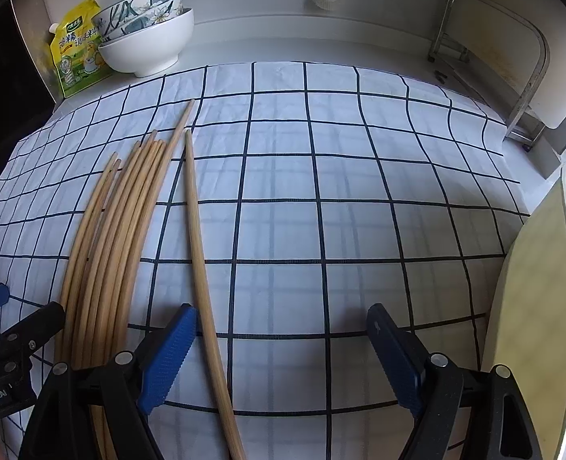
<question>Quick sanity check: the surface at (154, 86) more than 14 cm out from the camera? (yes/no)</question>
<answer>Yes.</answer>
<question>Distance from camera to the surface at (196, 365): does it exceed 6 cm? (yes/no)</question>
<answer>Yes.</answer>
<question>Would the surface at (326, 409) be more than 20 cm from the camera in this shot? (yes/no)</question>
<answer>No.</answer>
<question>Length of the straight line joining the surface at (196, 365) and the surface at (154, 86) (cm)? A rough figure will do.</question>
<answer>25 cm.</answer>
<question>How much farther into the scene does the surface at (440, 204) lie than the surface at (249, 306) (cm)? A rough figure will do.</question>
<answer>3 cm.</answer>
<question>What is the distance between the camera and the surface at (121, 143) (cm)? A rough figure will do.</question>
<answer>18 cm.</answer>
